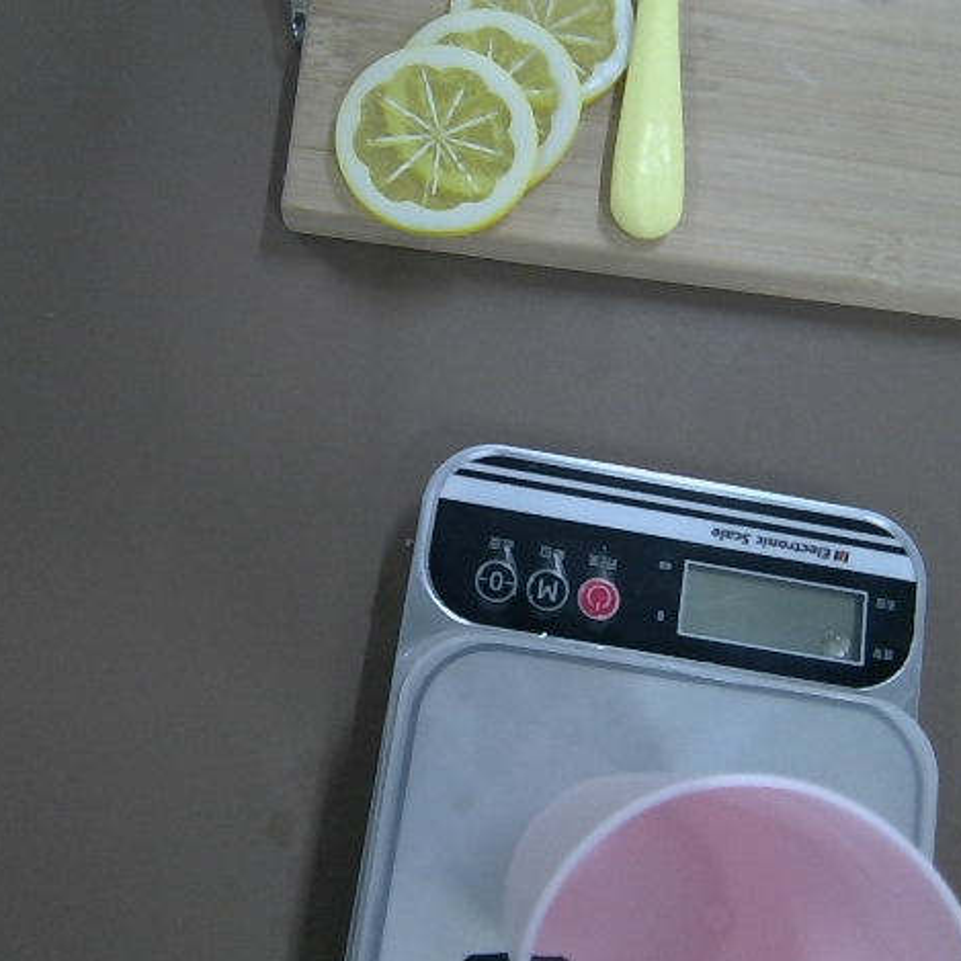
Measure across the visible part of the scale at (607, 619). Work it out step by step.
Physical span ≈ 14.5 cm
Opposite edges: (389, 708), (935, 798)
Span in pixels = √((935 - 389)² + (798 - 708)²) = 553 px
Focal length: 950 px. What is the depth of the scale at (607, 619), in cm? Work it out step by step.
Distance = focal length · physical span / span in pixels = 950 · 14.5 / 553 = 24.9 cm
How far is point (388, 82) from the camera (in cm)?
27.9
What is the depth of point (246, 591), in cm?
27.7
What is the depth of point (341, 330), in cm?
29.2
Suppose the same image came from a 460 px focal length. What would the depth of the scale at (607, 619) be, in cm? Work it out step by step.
Distance = focal length · physical span / span in pixels = 460 · 14.5 / 553 = 12.1 cm
